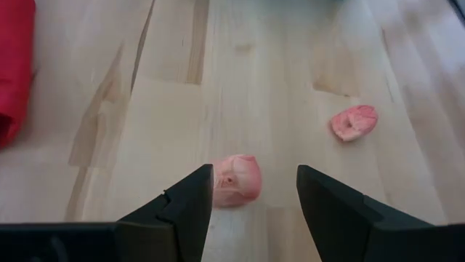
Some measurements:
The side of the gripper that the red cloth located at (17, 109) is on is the left.
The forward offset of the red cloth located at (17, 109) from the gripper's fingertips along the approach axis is 19mm.
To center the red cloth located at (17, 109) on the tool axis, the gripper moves 121mm left and 26mm up.
